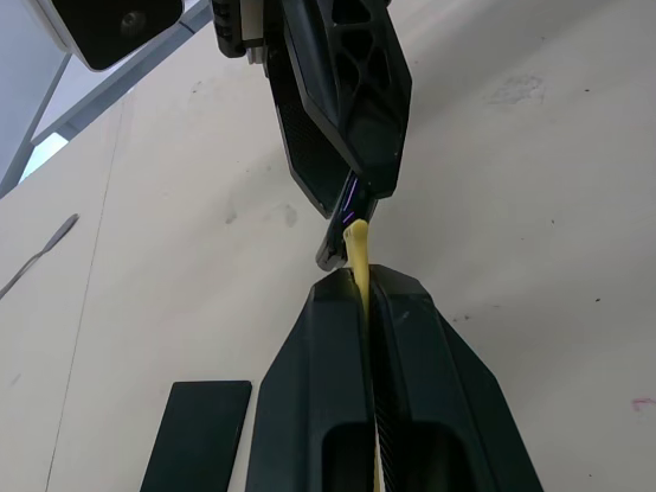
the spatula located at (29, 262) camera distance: 46.4 cm.
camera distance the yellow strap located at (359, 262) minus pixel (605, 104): -10.5 cm.
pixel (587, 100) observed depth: 20.1 cm.
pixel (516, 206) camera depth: 19.2 cm.
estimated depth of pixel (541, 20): 24.3 cm.
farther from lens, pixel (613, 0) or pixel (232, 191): Pixel (232, 191).
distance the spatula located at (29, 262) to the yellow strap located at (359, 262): 48.4 cm.
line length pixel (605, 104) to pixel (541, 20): 7.7 cm.
